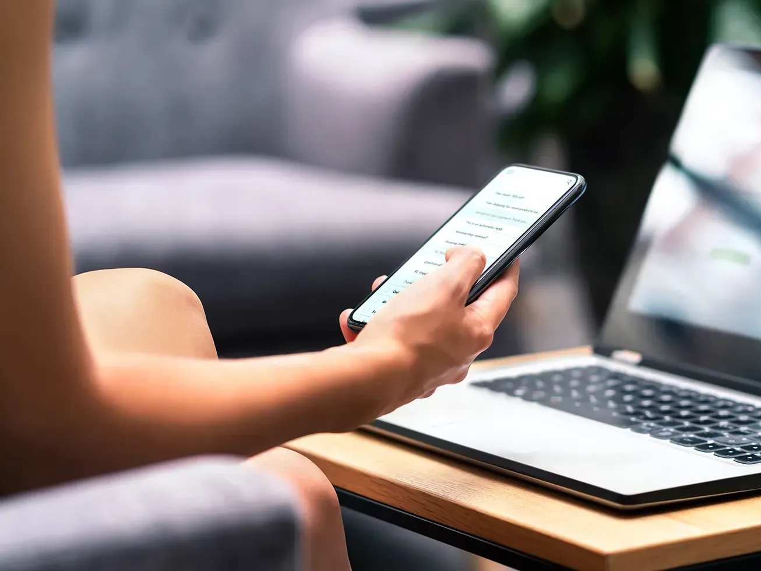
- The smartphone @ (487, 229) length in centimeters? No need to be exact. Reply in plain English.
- 14 cm, roughly.
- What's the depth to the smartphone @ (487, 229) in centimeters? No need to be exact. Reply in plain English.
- Approximately 97 cm.
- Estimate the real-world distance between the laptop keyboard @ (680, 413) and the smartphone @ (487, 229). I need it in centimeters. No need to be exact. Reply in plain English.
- The distance is about 15 cm.
